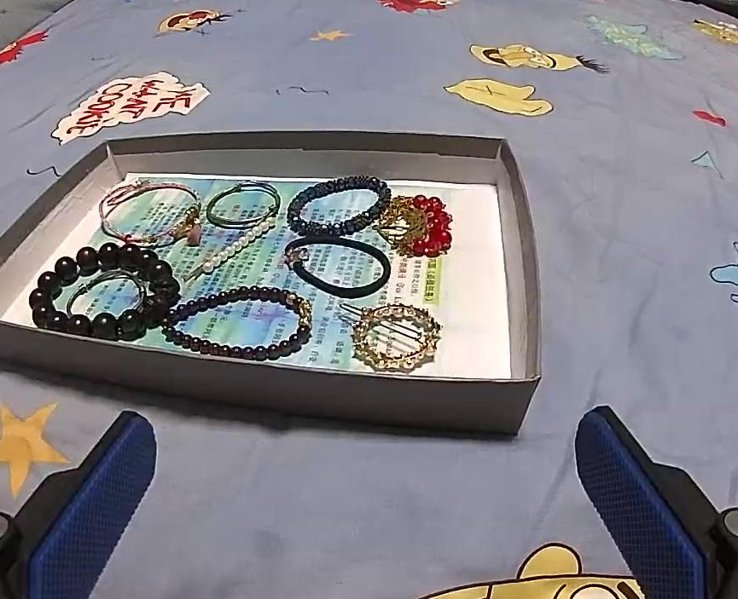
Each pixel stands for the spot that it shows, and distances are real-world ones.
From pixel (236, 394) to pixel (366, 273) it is 4.1 inches.
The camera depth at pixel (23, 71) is 22.2 inches.
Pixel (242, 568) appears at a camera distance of 6.7 inches.
